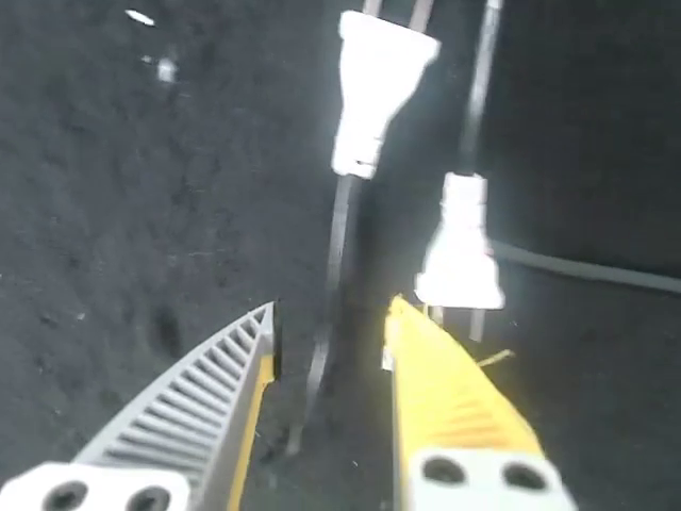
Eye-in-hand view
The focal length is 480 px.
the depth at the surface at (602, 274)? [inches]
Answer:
Around 5.7 inches.
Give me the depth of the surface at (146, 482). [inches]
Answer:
About 2.7 inches.
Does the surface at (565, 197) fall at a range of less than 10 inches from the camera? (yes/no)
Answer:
yes
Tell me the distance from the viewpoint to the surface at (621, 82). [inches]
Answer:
I'd estimate 5.0 inches.
